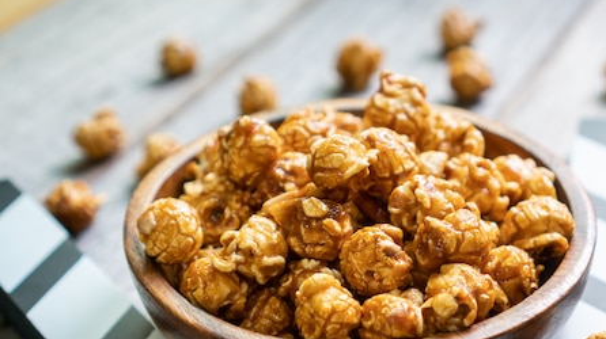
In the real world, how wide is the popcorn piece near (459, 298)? About 2.6 cm.
